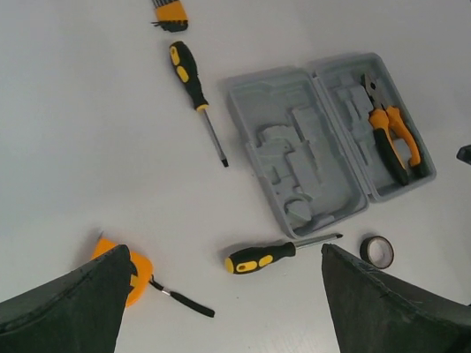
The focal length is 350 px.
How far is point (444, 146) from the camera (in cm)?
51.7
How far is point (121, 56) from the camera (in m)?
0.396
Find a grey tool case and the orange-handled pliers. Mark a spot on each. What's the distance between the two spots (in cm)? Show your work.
Grey tool case: pixel (301, 120), depth: about 42.9 cm
Orange-handled pliers: pixel (385, 118), depth: about 45.9 cm
Difference in the image plane: about 12.0 cm
Depth difference = 45.9 - 42.9 = 3.0 cm
Distance = sqrt(difference in the image plane^2 + depth difference^2) = sqrt(12.0^2 + 3.0^2) = 12.4 cm
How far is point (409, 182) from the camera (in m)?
0.456
